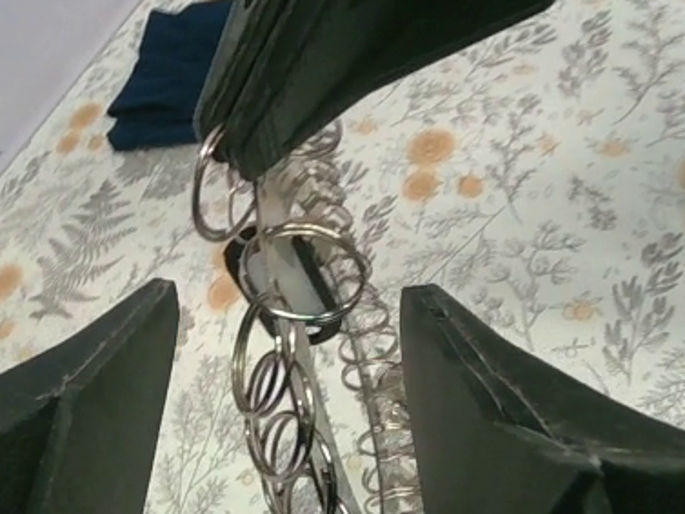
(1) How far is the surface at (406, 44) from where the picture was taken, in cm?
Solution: 13.7
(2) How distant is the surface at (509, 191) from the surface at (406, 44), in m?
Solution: 0.412
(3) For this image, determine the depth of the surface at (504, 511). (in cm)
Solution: 8.0
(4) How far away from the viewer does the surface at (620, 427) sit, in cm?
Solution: 7.9
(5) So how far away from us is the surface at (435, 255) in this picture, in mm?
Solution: 521
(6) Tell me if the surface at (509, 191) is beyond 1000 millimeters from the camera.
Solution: no
